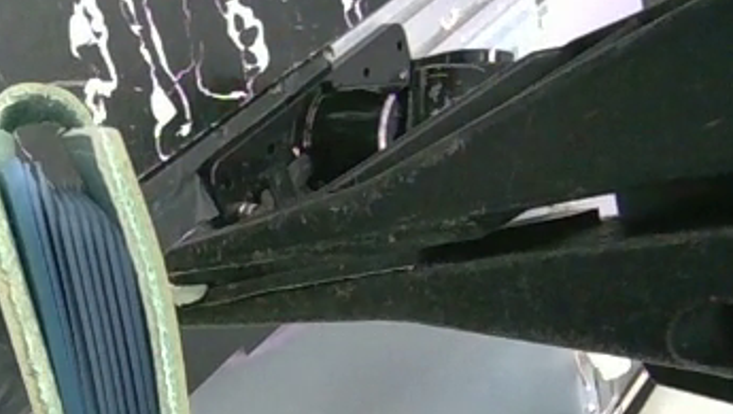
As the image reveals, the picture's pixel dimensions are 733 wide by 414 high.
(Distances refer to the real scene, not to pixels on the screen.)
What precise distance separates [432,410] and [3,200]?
645mm

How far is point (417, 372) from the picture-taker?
691 mm

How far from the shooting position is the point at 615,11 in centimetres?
78.0

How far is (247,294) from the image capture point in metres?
0.138

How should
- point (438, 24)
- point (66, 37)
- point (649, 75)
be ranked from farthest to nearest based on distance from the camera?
point (438, 24), point (66, 37), point (649, 75)

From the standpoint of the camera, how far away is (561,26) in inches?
31.80

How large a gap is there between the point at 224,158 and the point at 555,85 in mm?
396

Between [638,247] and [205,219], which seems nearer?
[638,247]

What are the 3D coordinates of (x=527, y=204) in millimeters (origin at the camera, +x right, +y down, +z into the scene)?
(18, 0, 118)

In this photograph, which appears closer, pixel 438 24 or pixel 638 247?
pixel 638 247

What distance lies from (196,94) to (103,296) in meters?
0.402

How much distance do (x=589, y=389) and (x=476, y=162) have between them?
0.859 meters

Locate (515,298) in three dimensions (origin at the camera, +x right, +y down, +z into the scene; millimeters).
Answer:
(18, 11, 120)

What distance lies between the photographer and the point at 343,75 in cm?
57.6

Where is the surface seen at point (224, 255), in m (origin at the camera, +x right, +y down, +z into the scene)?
(-0.022, 0.007, 0.138)

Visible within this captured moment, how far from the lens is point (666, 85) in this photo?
0.108 metres

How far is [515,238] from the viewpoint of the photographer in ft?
0.406

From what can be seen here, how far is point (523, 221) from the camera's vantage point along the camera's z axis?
125mm

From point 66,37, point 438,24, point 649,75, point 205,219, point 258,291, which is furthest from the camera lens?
point 438,24

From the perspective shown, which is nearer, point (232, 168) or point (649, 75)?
point (649, 75)

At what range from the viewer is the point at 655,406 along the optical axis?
3.356m

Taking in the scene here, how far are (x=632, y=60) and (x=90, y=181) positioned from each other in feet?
0.198
